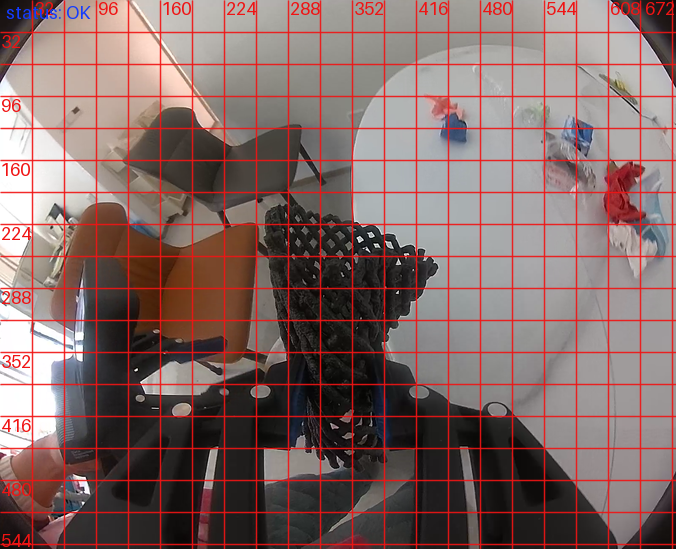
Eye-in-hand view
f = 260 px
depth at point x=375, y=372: 9.6 centimetres.
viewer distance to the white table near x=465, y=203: 25.0 centimetres.
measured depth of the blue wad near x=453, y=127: 27.2 centimetres.
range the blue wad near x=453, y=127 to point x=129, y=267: 97.4 centimetres.
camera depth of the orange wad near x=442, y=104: 30.8 centimetres.
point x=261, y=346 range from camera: 109.9 centimetres.
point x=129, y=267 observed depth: 68.9 centimetres.
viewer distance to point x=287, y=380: 8.9 centimetres.
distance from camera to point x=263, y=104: 96.4 centimetres.
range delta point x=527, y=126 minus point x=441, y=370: 7.9 centimetres.
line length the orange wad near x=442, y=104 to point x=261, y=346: 109.3 centimetres.
